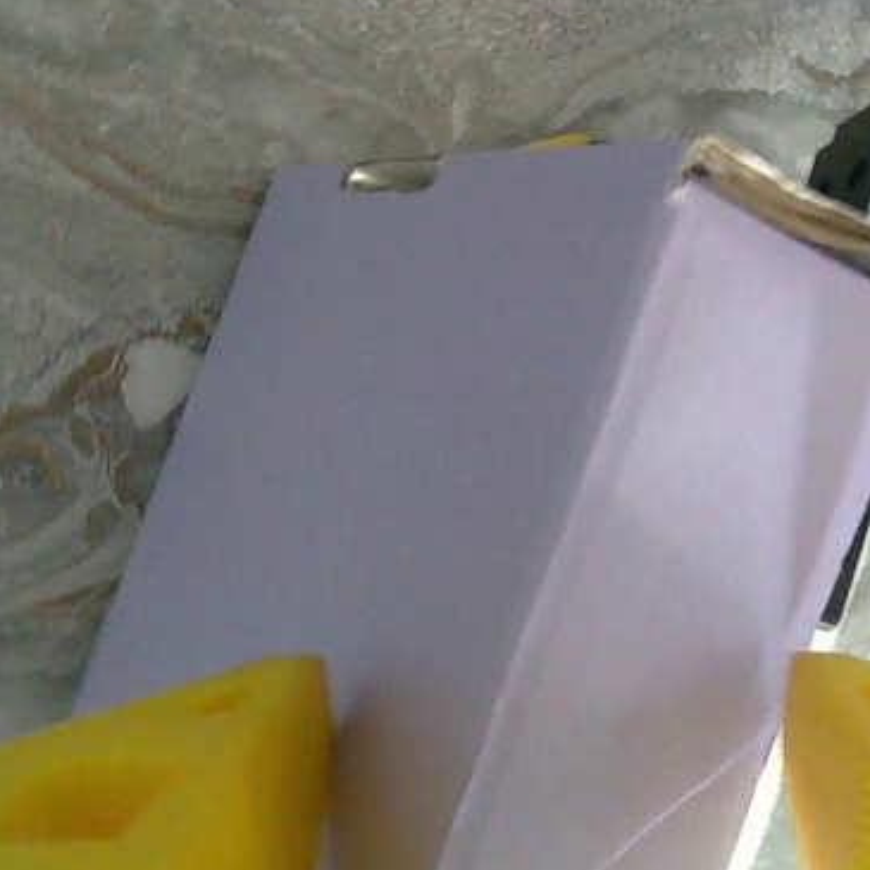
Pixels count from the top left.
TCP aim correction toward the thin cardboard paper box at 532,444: left by 0.1 inches, up by 1.0 inches
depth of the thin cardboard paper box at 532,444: 3.5 inches
